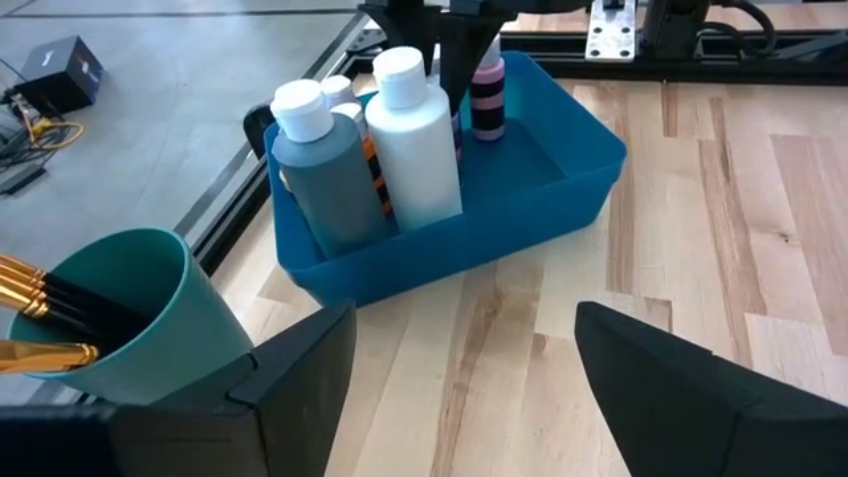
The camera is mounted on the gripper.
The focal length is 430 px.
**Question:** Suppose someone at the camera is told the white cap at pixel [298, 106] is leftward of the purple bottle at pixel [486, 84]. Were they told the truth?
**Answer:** yes

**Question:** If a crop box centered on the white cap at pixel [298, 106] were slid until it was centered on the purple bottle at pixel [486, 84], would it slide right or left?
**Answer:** right

